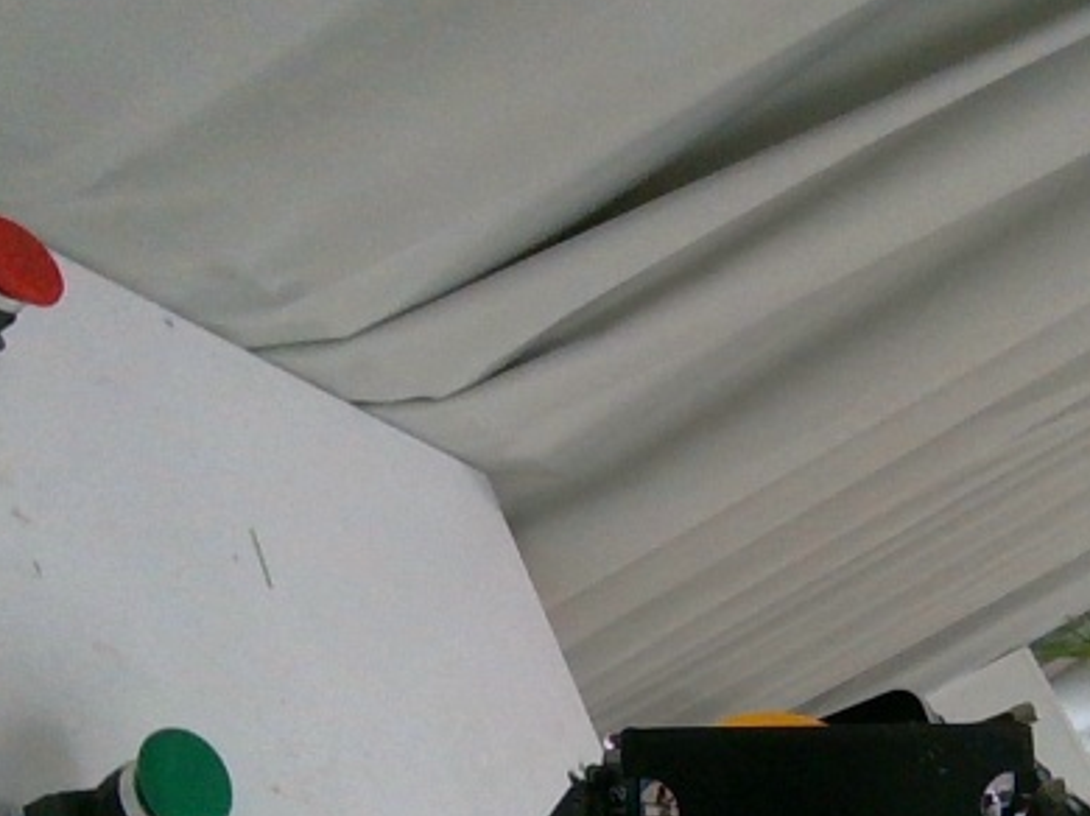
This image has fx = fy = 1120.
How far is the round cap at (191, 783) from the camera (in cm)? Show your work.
Physical size ≈ 3.1 cm
Endpoints: (138, 783), (230, 783)
Size in pixels = 230 − 138 = 92 px
Distance from the camera = focal length × physical size ÷ size in pixels = 1120 × 3.1 ÷ 92 = 37.7 cm
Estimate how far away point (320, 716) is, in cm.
59.0
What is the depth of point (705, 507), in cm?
104.3
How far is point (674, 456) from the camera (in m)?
1.025
